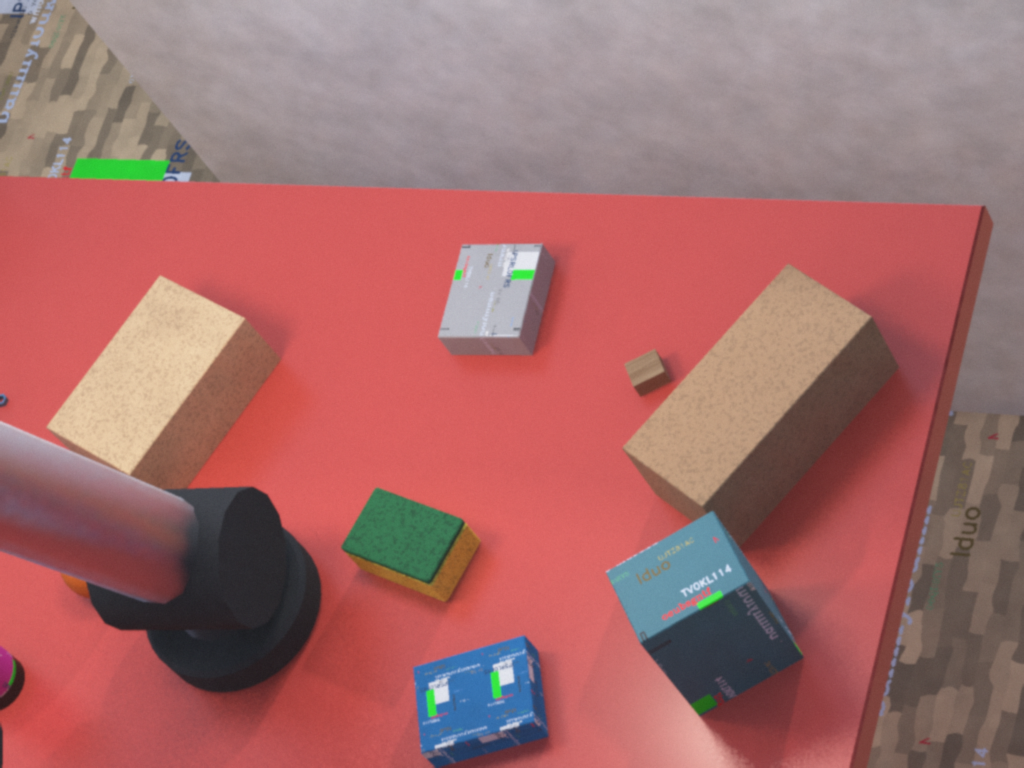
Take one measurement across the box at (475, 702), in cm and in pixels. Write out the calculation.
True size ≈ 9.3 cm
Edge pixels: (418, 718), (541, 684)
Size in pixels = sqrt((541 - 418)^2 + (718 - 684)^2) = 128 px
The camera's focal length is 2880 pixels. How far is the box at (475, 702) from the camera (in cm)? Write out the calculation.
Distance = focal length * true size / size in pixels = 2880 * 9.3 / 128 = 209.3 cm
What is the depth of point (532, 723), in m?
2.053
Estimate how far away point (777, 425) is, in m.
2.045
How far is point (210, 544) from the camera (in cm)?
209.2
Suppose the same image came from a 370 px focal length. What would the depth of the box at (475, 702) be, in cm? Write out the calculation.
Distance = focal length * true size / size in pixels = 370 * 9.3 / 128 = 26.9 cm
